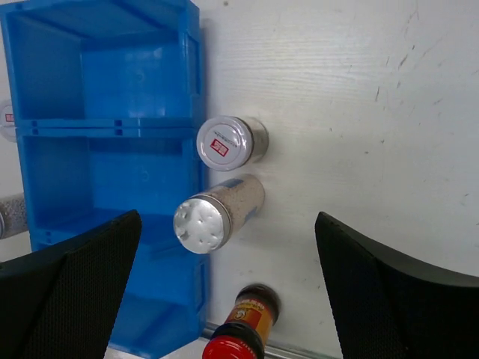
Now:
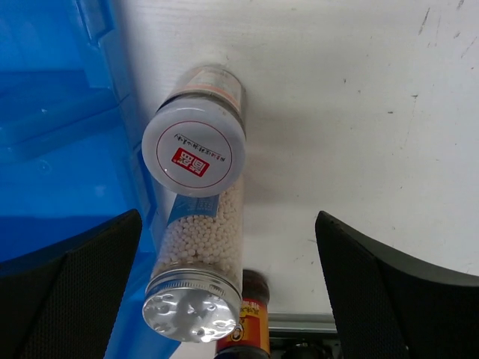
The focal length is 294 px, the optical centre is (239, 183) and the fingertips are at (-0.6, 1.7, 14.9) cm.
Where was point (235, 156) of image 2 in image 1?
[243, 146]
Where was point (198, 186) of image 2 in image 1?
[222, 163]
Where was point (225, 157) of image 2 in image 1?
[237, 145]
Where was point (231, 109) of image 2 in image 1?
[246, 125]
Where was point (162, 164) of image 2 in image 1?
[205, 148]
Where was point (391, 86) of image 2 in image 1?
[364, 134]
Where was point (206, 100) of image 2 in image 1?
[234, 117]
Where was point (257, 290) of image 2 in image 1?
[266, 299]
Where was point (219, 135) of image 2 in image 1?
[235, 132]
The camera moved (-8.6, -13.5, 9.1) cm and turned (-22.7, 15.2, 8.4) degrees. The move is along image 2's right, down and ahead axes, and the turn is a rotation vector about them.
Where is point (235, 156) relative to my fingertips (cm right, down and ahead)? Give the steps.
Same point in image 1: (243, 146)
Lens distortion: small
With the camera's turn undone = (243, 146) rotated by (22.7, -15.2, -8.4) degrees = (141, 16)
Disparity in y = 16 - 156 = -140 px
Pixels from centre = 16 - 183 = -167 px
Depth = (focal length · move down - pixels from centre · move ahead) / disparity = (294 · (-13.5) - (-167) · 9.1) / (-140) = (-3969 - (-1519.7)) / (-140) = -2449.3 / (-140) = 17.5 cm
Right of the camera = (x - centre x) · depth / focal length = (235 - 239) · 17.5 / 294 = -0.2 cm
Down from the camera = (y - centre y) · depth / focal length = (156 - 183) · 17.5 / 294 = -1.6 cm
Offset = (right, down, depth) - fingertips = (-0.2, -1.6, 17.5) - (-0.6, 1.7, 14.9) = (0.4, -3.3, 2.6) cm
Would the fingertips close on that exact spot? no
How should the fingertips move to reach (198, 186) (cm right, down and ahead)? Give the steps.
Same point in image 1: (222, 163)
Lens distortion: small
With the camera's turn undone = (222, 163) rotated by (22.7, -15.2, -8.4) degrees = (120, 40)
Disparity in y = 40 - 186 = -146 px
Pixels from centre = 40 - 183 = -143 px
Depth = (focal length · move down - pixels from centre · move ahead) / disparity = (294 · (-13.5) - (-143) · 9.1) / (-146) = (-3969 - (-1301.3)) / (-146) = -2667.7 / (-146) = 18.3 cm
Right of the camera = (x - centre x) · depth / focal length = (198 - 239) · 18.3 / 294 = -2.6 cm
Down from the camera = (y - centre y) · depth / focal length = (186 - 183) · 18.3 / 294 = 0.2 cm
Offset = (right, down, depth) - fingertips = (-2.6, 0.2, 18.3) - (-0.6, 1.7, 14.9) = (-2.0, -1.5, 3.4) cm
Would the fingertips close on that exact spot? no
